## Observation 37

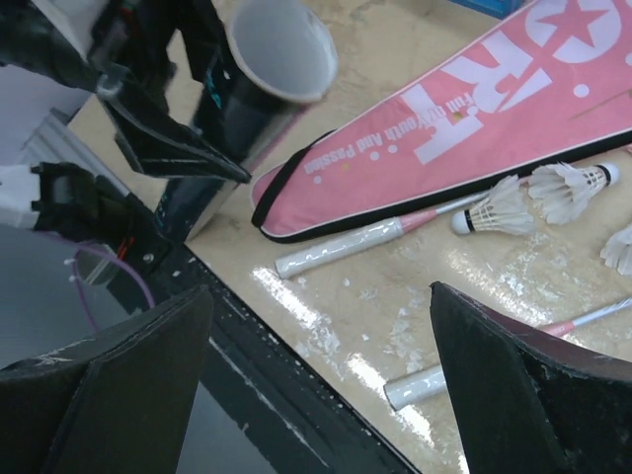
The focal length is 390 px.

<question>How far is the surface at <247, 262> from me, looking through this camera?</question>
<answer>53.1 centimetres.</answer>
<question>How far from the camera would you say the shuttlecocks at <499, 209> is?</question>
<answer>40.9 centimetres.</answer>
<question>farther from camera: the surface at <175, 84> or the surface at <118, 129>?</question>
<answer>The surface at <175, 84>.</answer>
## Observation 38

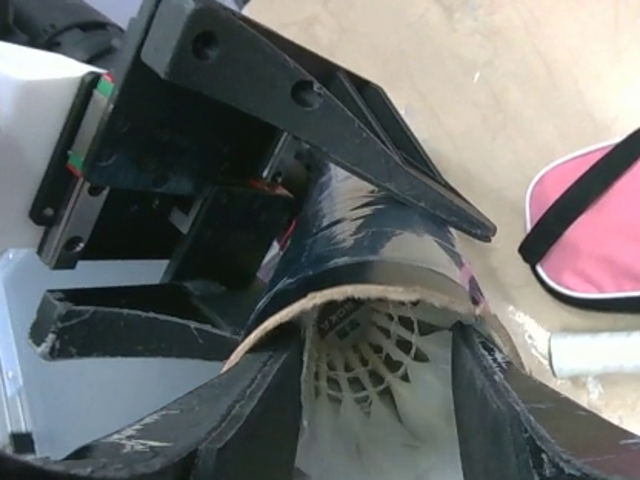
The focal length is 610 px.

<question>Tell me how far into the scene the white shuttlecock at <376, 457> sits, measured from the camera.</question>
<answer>15.4 centimetres.</answer>
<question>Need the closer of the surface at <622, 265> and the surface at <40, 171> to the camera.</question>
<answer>The surface at <40, 171>.</answer>
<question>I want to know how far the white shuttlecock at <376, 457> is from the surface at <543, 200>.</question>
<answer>28.8 centimetres.</answer>
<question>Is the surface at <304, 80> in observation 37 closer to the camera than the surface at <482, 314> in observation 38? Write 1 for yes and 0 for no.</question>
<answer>0</answer>
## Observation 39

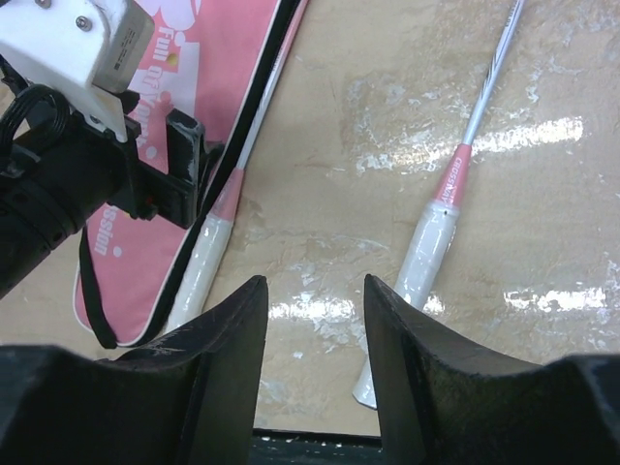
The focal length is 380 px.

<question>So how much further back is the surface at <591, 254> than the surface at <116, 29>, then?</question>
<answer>9.0 centimetres.</answer>
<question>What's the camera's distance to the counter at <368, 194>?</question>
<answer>30.5 centimetres.</answer>
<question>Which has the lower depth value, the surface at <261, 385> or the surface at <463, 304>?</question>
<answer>The surface at <463, 304>.</answer>
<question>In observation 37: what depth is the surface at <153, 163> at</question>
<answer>28.0 centimetres.</answer>
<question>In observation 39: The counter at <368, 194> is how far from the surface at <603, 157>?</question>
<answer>15.9 centimetres.</answer>
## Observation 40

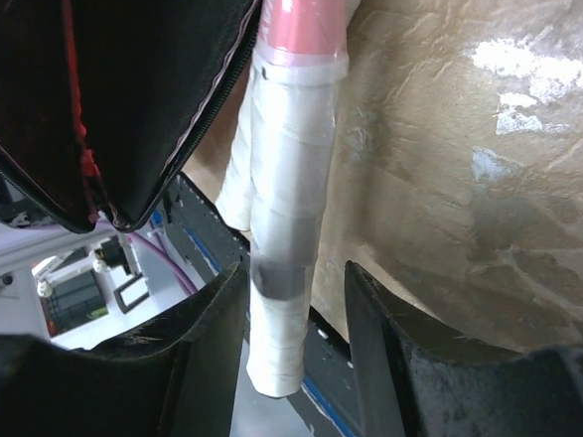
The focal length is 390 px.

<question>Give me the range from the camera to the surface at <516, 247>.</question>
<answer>10.2 centimetres.</answer>
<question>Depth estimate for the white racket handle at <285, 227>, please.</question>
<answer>12.3 centimetres.</answer>
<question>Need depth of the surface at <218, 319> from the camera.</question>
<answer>9.3 centimetres.</answer>
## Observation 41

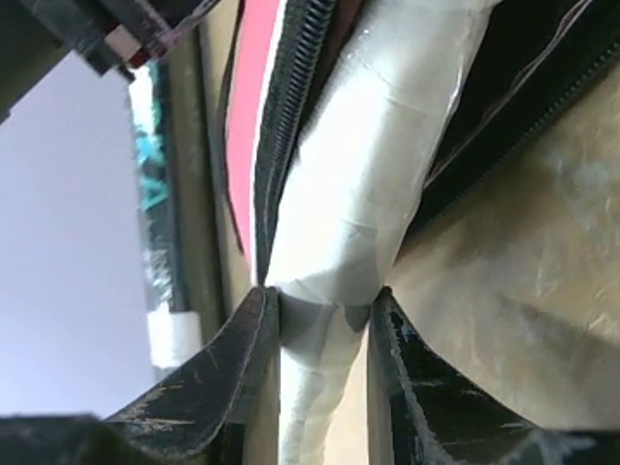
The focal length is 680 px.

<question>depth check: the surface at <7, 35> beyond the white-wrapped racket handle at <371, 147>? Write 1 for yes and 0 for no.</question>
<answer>1</answer>
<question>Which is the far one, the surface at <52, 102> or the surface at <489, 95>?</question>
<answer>The surface at <52, 102>.</answer>
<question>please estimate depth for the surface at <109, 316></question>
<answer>68.8 centimetres.</answer>
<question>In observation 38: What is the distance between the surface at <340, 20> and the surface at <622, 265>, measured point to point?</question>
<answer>36.4 centimetres.</answer>
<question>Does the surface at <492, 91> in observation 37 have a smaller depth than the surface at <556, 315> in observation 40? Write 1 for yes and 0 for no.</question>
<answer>0</answer>
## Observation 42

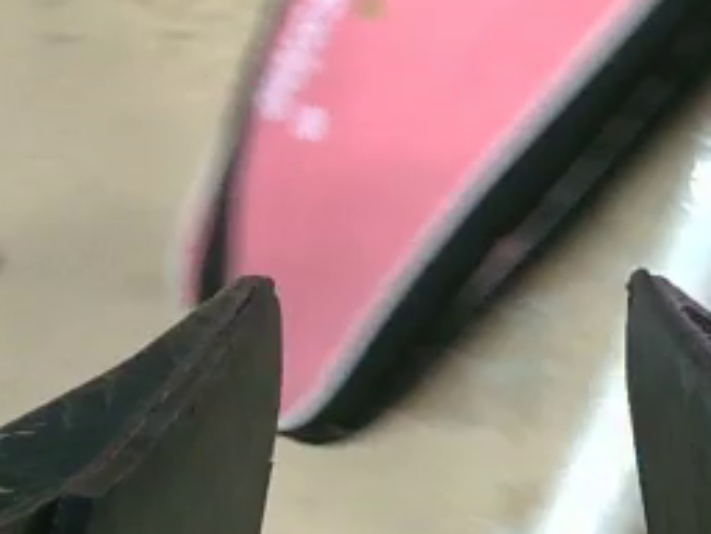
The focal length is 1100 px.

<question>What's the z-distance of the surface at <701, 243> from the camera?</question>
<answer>25.1 centimetres.</answer>
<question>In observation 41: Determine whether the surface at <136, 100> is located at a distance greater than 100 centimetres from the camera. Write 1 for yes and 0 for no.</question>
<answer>0</answer>
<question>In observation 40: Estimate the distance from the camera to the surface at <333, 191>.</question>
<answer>16.6 centimetres.</answer>
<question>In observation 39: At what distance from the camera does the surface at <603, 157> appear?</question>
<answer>24.8 centimetres.</answer>
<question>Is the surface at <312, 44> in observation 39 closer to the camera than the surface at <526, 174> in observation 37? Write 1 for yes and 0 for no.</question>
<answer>1</answer>
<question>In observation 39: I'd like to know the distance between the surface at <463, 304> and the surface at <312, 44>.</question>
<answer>23.9 centimetres.</answer>
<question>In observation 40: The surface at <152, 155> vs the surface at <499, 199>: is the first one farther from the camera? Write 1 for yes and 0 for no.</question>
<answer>1</answer>
